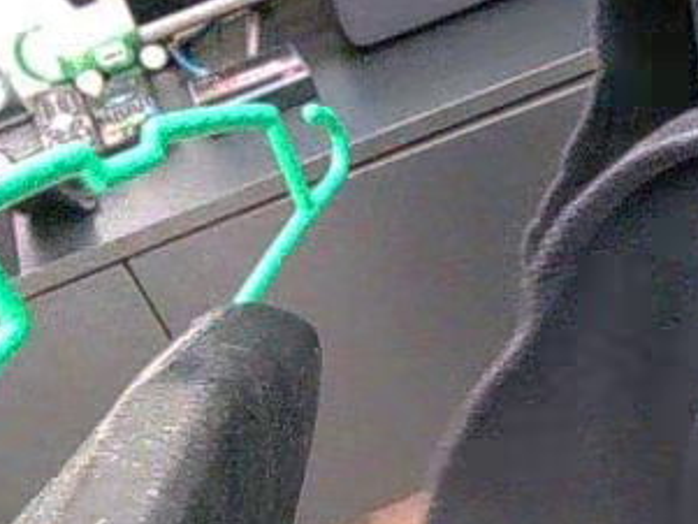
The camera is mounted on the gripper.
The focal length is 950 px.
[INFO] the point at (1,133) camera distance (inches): 38.3
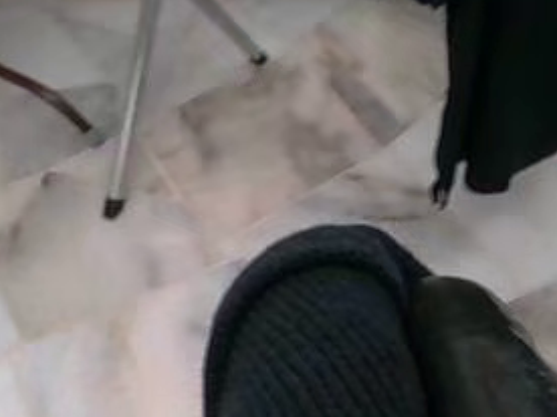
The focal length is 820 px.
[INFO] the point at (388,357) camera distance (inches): 2.8
